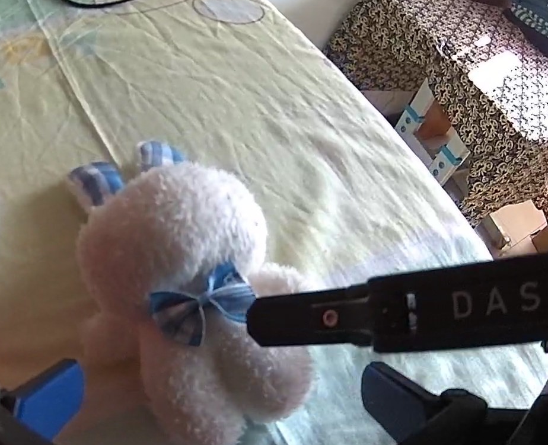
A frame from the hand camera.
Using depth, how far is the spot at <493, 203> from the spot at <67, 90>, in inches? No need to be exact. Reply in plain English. It comes to 29 inches.
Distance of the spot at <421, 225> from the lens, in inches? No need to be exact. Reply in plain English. 11 inches or so.
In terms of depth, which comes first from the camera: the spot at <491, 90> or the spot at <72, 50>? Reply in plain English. the spot at <72, 50>
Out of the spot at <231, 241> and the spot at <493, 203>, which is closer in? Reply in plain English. The spot at <231, 241> is nearer the lens.
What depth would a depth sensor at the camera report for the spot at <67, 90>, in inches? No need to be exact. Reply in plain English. 11 inches, roughly.
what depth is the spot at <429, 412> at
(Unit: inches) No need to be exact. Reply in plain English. Approximately 4 inches.
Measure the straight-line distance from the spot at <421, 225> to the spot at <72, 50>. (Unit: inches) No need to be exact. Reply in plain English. They're about 11 inches apart.
